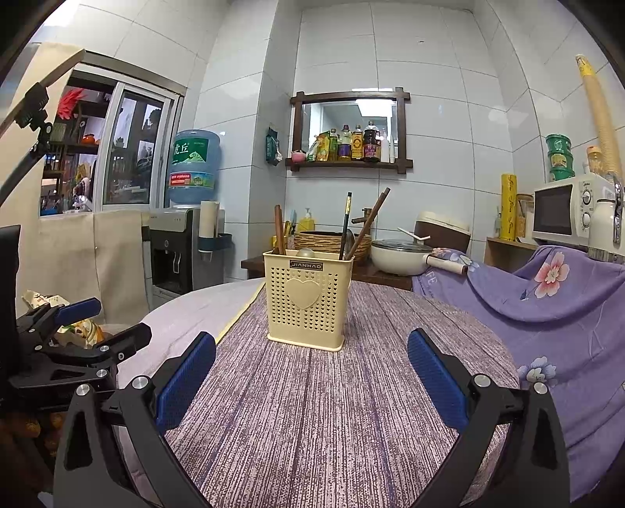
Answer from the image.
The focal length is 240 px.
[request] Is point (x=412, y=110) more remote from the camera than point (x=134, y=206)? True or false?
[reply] true
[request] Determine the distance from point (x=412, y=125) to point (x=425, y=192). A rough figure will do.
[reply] 43 centimeters
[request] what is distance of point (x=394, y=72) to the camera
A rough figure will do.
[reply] 113 centimeters
